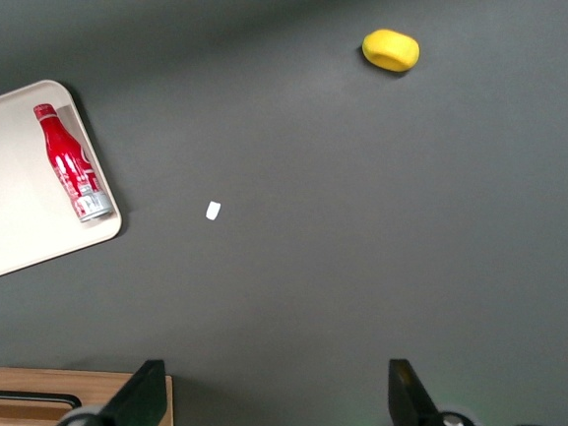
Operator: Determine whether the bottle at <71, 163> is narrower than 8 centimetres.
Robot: Yep.
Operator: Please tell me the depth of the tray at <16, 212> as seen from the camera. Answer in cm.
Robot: 64.2 centimetres.
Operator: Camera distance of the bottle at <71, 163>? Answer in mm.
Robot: 586 millimetres.
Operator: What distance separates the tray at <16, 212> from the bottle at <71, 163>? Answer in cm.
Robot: 15.8 centimetres.
